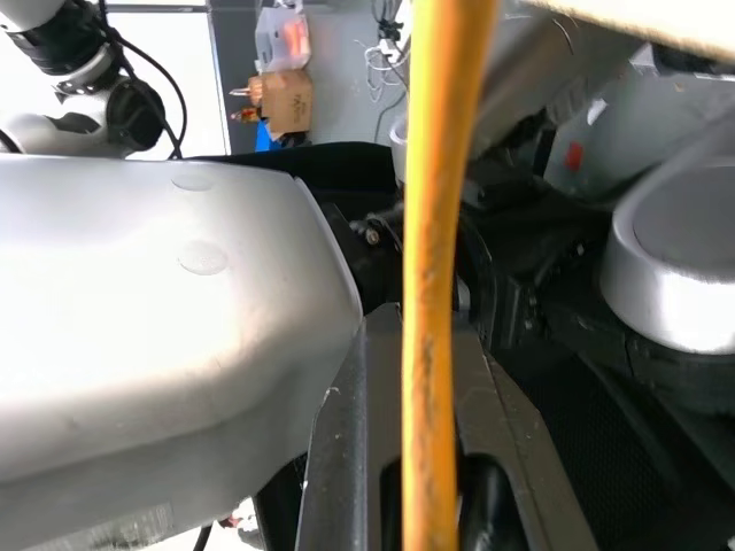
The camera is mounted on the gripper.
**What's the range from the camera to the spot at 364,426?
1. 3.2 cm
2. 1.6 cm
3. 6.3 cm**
3. 6.3 cm

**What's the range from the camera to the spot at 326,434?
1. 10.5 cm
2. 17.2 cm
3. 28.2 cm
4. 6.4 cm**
4. 6.4 cm

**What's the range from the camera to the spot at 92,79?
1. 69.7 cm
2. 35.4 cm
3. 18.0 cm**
2. 35.4 cm

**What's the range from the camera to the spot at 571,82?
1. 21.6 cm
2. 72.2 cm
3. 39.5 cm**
3. 39.5 cm

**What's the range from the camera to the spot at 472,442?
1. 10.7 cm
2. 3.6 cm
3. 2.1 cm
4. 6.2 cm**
4. 6.2 cm

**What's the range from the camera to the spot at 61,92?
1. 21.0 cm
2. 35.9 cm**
2. 35.9 cm

